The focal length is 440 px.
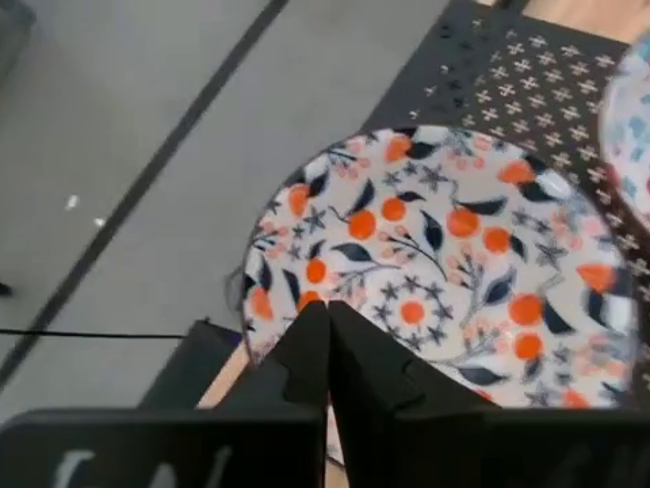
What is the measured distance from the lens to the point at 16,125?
1.763m

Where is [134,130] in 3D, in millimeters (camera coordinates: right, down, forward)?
(-717, -425, 1595)

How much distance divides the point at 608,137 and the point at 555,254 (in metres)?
0.047

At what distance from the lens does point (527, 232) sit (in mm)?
186

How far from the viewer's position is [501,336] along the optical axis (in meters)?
0.183

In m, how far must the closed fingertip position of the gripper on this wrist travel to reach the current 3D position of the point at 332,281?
0.070

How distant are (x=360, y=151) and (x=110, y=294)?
142.9 centimetres

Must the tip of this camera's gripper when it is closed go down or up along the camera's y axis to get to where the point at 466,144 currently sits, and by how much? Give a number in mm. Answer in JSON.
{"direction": "up", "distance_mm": 60}

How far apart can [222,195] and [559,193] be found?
131.3cm

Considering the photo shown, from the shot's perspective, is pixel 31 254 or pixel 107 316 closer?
pixel 107 316

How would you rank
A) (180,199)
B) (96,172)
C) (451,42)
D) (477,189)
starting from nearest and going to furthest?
(477,189)
(451,42)
(180,199)
(96,172)

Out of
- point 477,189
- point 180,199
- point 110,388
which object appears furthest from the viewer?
point 180,199

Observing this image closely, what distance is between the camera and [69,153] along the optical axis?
163.8cm

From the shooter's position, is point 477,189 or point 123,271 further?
point 123,271

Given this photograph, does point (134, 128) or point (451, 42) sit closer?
point (451, 42)

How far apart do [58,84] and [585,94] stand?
2092mm

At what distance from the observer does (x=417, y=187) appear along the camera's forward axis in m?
0.183

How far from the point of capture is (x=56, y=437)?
0.033m

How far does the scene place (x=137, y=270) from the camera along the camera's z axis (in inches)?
55.04

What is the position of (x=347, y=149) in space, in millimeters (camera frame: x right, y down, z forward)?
(8, -37, 175)

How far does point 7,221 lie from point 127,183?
1.820ft

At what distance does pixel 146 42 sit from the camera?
172.1 centimetres

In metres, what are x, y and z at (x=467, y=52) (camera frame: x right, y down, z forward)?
(0.076, -0.103, 0.242)

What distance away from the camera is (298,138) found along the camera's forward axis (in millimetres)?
1413

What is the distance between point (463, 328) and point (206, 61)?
1.677m

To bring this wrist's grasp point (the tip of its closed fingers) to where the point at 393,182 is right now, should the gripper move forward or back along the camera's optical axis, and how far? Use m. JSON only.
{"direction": "forward", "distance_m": 0.071}

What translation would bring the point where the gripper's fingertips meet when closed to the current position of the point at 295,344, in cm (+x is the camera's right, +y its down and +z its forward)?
(-0.6, -0.2, -3.0)
